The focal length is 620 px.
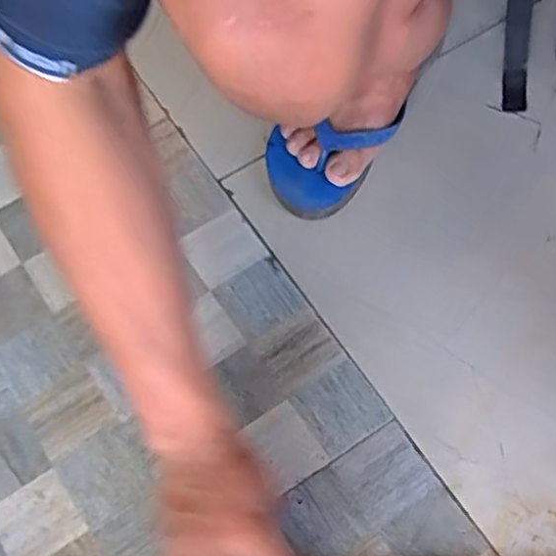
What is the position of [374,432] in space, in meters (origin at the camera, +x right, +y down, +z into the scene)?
(0.083, 0.134, 0.512)

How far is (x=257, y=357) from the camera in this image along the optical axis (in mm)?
562

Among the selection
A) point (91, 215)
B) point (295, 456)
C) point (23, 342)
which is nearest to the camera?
point (91, 215)

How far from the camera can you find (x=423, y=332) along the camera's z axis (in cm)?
56.0

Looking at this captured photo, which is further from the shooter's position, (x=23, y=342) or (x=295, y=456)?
(x=23, y=342)

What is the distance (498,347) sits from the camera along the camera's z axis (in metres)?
0.535

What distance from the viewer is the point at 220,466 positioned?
1.376 feet

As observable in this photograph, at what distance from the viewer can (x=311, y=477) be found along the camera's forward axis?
501mm

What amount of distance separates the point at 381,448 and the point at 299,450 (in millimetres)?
71

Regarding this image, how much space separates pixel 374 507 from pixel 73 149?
330mm

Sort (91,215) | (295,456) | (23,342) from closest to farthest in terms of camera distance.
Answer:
1. (91,215)
2. (295,456)
3. (23,342)

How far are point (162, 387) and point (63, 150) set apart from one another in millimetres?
148

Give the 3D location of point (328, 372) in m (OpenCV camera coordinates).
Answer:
(0.046, 0.087, 0.545)

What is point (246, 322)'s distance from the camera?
0.582 meters

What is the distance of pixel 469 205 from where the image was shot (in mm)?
619

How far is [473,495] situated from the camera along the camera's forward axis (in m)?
0.470

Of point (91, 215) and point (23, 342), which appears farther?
point (23, 342)

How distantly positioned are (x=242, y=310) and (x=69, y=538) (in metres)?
0.245

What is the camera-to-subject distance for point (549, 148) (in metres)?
0.634

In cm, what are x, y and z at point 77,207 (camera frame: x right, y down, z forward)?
(-10.9, -3.4, 38.8)

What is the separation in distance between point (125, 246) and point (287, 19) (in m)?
0.181

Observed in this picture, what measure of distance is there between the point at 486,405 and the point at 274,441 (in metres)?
0.187
